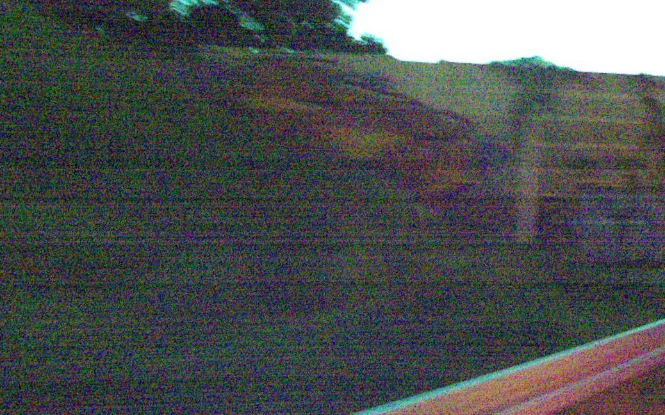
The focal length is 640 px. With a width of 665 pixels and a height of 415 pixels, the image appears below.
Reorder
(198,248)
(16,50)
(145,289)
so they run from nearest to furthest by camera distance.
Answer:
(145,289) → (198,248) → (16,50)

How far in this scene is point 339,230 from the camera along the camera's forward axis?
706 centimetres

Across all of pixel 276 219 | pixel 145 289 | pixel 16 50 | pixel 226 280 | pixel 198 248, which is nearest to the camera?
pixel 145 289

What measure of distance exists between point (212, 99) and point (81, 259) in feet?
22.6

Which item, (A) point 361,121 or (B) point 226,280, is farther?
(A) point 361,121

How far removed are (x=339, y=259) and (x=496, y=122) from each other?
7.26 metres

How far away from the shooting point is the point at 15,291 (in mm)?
4991

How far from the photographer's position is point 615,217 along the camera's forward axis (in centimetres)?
1252

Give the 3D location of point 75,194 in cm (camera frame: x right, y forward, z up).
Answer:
(-248, 648, 12)

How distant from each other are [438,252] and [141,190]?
3.25 metres

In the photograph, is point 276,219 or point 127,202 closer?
point 127,202

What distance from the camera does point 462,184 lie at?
1213 cm

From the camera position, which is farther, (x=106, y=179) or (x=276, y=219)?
(x=276, y=219)

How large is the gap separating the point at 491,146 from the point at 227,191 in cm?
646

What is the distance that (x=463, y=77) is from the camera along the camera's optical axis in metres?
12.1

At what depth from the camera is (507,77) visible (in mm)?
12189

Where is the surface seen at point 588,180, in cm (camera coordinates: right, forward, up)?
(520, 1245, 52)

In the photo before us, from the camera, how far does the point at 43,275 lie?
16.8 ft

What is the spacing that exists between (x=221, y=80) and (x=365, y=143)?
2.80m

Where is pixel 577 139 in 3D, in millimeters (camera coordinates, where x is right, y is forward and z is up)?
(4941, 12394, 1319)

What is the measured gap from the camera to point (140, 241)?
6024 mm

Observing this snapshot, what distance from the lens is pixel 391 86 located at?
1199 centimetres

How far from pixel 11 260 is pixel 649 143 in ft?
38.5
